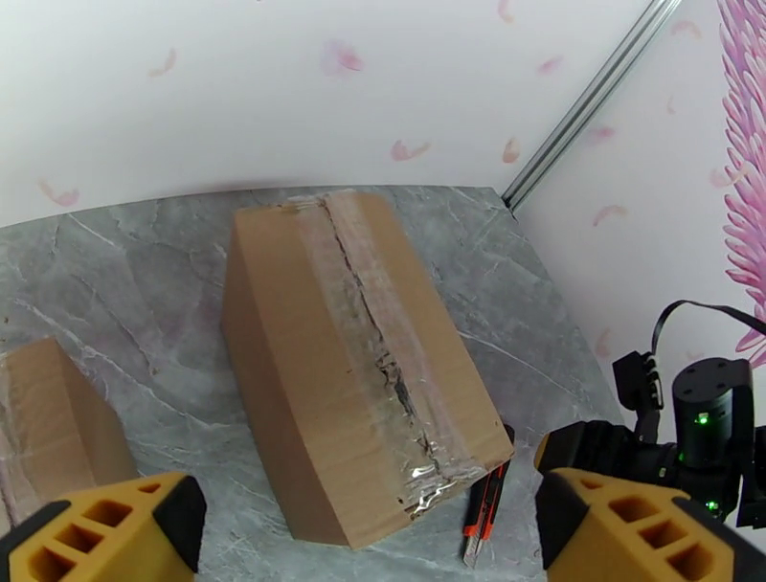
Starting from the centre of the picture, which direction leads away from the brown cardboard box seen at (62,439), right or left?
Right.
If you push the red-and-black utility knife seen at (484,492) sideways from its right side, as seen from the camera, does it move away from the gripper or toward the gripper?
Toward the gripper.
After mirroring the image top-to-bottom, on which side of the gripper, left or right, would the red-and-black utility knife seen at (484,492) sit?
Right.
